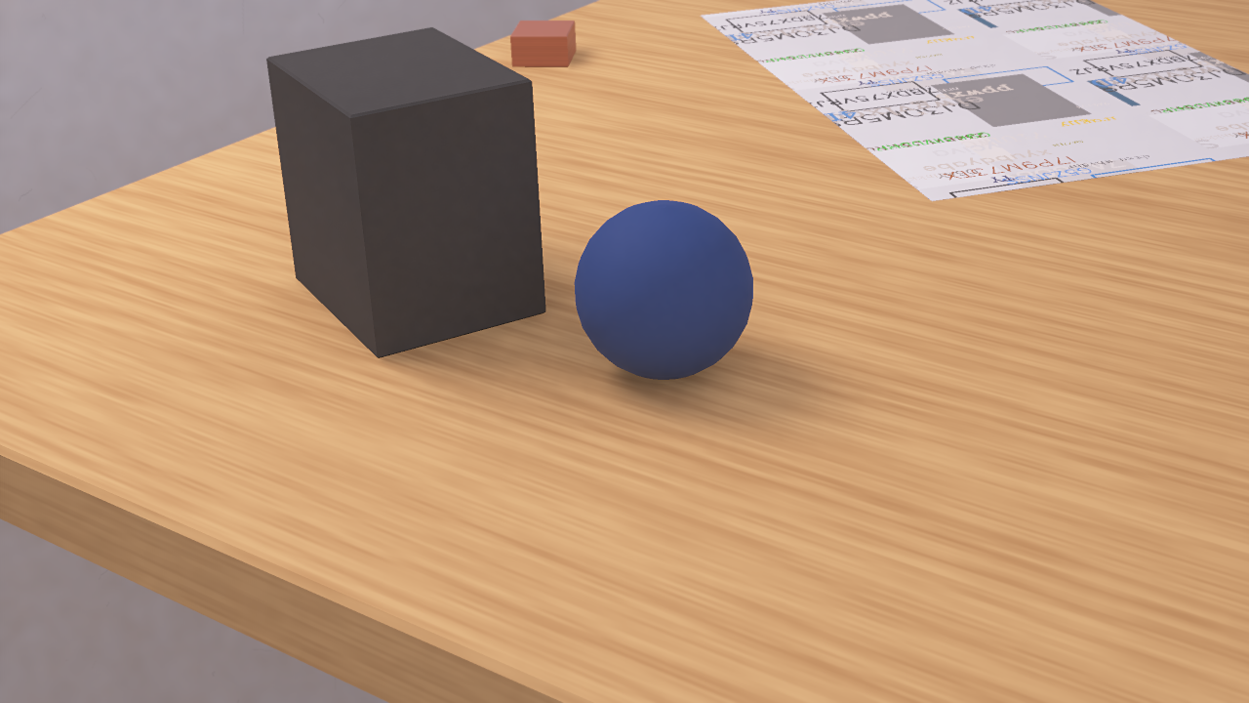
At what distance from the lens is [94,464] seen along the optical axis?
0.495 meters

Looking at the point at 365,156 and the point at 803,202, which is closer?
the point at 365,156

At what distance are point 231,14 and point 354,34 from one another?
0.114m

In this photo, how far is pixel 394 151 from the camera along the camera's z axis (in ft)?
1.723

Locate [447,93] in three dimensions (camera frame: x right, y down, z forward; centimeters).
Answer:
(-5.7, -8.3, 53.0)

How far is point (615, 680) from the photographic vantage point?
39.5 centimetres

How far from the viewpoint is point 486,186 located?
0.547 m

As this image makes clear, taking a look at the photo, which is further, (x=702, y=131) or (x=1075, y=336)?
(x=702, y=131)

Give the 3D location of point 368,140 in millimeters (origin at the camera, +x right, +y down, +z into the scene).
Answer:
(-80, -66, 519)

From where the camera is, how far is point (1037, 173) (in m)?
0.683

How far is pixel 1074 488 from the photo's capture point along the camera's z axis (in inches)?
18.28

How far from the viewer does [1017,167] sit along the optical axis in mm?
690

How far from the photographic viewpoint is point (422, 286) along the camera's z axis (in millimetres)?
549

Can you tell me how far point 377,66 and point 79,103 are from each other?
1.598 ft

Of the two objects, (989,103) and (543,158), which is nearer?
(543,158)

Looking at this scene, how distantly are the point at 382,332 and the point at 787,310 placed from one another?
0.459 feet

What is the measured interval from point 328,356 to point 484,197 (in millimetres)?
75

